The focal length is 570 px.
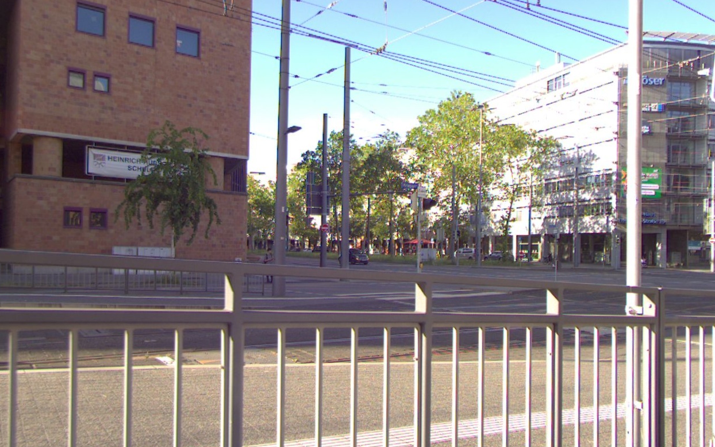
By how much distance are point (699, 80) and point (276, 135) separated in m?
13.4

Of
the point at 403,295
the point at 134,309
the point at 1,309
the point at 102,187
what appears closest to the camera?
the point at 1,309

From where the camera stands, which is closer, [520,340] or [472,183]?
[520,340]

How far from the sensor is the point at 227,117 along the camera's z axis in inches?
1267

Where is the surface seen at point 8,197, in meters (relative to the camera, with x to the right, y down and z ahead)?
(-17.13, -1.23, 26.52)

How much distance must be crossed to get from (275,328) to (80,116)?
22953mm

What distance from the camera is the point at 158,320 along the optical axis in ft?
31.4

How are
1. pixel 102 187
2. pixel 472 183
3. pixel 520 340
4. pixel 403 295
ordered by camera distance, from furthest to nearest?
pixel 472 183
pixel 102 187
pixel 403 295
pixel 520 340

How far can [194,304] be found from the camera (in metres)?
11.8

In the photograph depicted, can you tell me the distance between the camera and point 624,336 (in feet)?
30.6

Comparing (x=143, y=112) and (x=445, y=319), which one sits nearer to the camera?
(x=445, y=319)

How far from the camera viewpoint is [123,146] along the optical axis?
30.3 metres

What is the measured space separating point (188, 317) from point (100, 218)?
2064 cm

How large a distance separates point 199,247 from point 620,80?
29.9 meters

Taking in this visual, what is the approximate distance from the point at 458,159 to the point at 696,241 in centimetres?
3103

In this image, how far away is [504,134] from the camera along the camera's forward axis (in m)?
62.4

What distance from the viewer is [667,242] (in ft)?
235

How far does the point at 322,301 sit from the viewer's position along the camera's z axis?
13624 millimetres

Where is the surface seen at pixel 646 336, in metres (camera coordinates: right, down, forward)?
(4.60, 1.75, 9.42)

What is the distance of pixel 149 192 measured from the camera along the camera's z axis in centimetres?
2398

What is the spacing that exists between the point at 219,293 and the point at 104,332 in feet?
19.1

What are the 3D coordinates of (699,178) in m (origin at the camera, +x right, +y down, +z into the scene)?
(38.96, -4.90, 68.24)

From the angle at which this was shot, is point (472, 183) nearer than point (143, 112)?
No
